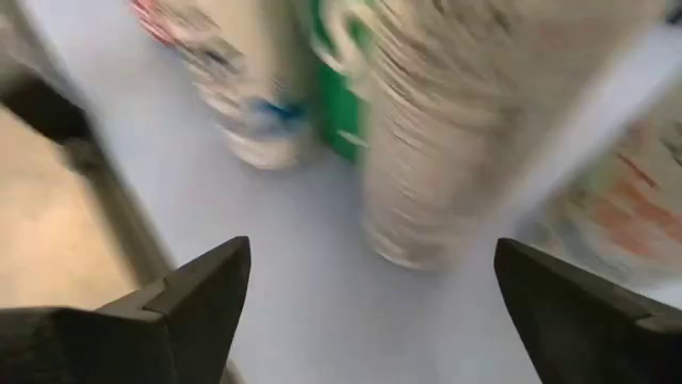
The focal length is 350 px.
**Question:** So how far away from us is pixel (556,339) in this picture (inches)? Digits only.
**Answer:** 3

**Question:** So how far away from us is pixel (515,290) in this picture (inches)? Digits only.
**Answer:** 4

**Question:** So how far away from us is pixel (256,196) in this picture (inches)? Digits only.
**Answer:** 8

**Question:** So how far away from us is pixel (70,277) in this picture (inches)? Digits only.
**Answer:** 7

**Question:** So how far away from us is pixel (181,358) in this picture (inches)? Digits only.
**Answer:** 3

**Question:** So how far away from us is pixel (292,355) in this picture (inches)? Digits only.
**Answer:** 6

